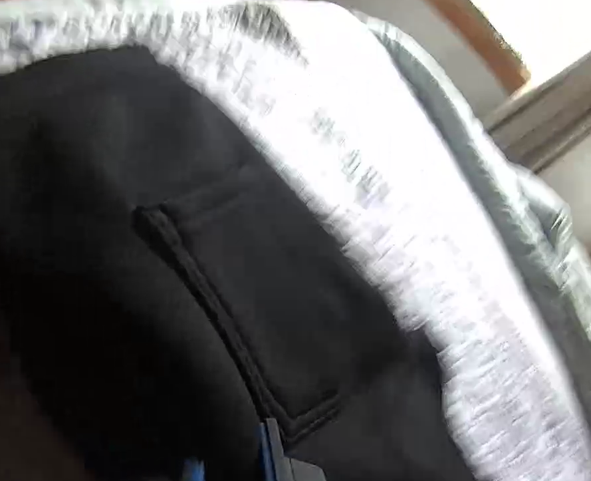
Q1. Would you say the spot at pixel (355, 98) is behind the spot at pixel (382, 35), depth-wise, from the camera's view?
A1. Nope.

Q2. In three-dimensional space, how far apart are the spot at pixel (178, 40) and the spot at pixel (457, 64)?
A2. 1803 mm.

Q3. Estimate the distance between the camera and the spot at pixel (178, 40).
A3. 374 mm.

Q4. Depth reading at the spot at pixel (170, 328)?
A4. 111 mm.

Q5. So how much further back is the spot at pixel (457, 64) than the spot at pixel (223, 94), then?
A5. 1415 mm.

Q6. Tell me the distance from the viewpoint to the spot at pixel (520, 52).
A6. 1683 mm.

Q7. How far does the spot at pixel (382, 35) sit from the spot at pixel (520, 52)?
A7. 878 mm.

